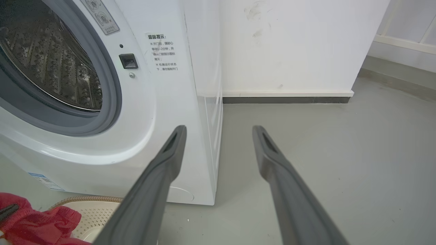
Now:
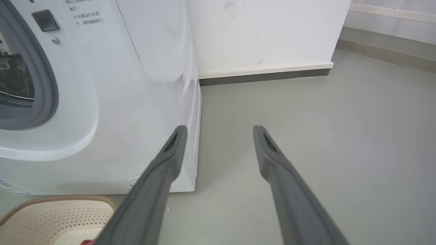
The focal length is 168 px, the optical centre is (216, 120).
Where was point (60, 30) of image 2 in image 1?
[138, 68]
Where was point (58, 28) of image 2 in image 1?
[137, 67]
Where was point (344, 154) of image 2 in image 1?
[361, 185]
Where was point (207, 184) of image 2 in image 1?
[226, 200]
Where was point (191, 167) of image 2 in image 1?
[214, 183]
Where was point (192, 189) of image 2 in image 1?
[212, 203]
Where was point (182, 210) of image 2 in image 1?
[201, 222]
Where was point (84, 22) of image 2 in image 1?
[163, 69]
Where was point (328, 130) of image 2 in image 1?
[346, 158]
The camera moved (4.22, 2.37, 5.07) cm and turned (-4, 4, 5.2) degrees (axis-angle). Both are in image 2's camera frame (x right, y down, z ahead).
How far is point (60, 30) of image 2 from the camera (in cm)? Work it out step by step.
In image 1: (138, 68)
Lens distortion: too large to triangulate
Depth: about 19.1 cm
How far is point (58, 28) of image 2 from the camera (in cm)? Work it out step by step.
In image 1: (137, 67)
Lens distortion: too large to triangulate
Depth: about 19.0 cm
